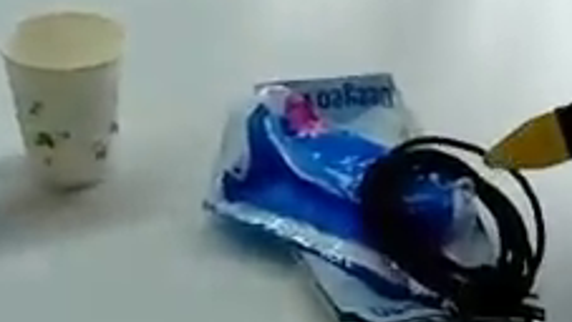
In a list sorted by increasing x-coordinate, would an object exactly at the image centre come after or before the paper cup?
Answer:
after
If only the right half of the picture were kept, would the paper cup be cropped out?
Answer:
yes
